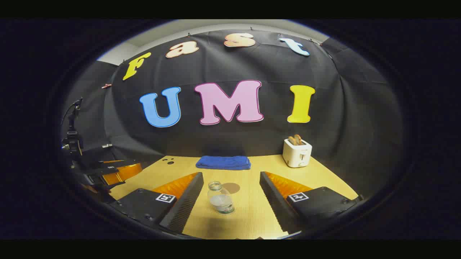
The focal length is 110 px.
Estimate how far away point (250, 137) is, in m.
0.681
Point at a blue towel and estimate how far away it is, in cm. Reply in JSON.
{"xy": [224, 163], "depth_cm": 70.7}
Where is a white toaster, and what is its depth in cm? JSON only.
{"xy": [296, 153], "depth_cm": 52.5}
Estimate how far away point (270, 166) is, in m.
0.629
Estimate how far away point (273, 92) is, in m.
0.524
